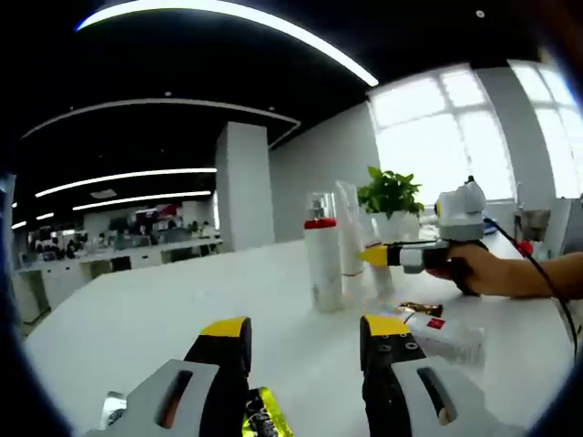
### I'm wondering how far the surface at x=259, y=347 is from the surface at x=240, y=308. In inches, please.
Around 4.8 inches.

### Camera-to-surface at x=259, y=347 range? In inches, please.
7.2 inches, roughly.

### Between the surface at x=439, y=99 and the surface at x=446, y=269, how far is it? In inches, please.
Around 100.1 inches.

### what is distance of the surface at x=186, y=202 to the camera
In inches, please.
About 181.2 inches from the camera.

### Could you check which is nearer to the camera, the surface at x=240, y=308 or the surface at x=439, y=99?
Going with the surface at x=240, y=308.

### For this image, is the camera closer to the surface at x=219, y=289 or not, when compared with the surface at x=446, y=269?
No

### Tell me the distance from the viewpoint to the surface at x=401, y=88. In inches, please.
It's about 71.1 inches away.

